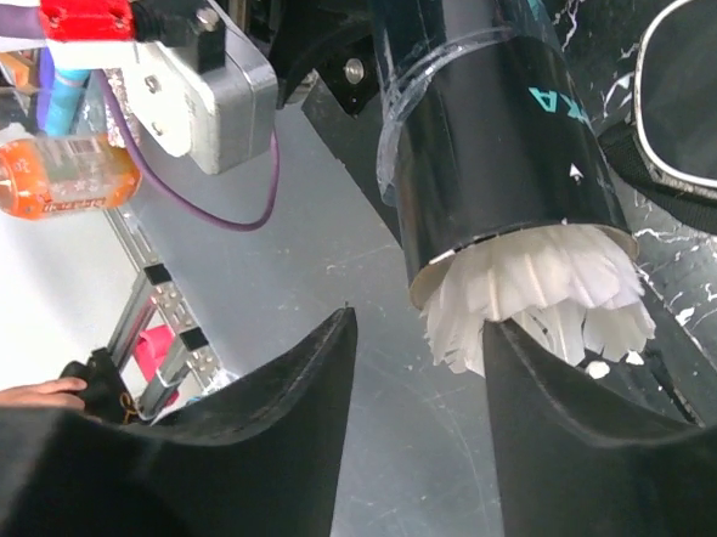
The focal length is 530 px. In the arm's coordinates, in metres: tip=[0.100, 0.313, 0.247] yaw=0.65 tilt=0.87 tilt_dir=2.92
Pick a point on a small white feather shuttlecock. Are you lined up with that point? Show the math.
Small white feather shuttlecock: pixel (547, 276)
Going straight down, the gripper lands at: (648, 213)
Gap right in the picture ≈ 0.032 m, after correcting for the viewing angle (in raw pixels, the point is left of the landing spot)
Gap up in the picture ≈ 0.016 m, after correcting for the viewing angle (in raw pixels, the point is below the landing spot)
Picture right, in the arm's axes = (cos(yaw), sin(yaw)) = (cos(0.65), sin(0.65)) = (0.796, 0.605)
Picture up, in the arm's axes = (-sin(yaw), cos(yaw)) = (-0.605, 0.796)
Move = gap right × picture right + gap up × picture up = 0.032 × (0.796, 0.605) + 0.016 × (-0.605, 0.796) = (0.016, 0.032) m
Target = tip + move = (0.100, 0.313) + (0.016, 0.032) = (0.116, 0.345) m
Distance to move = √(0.016² + 0.032²) = 0.036 m
Lined up (within 0.02 m)? 0.036 ≥ 0.02, so no
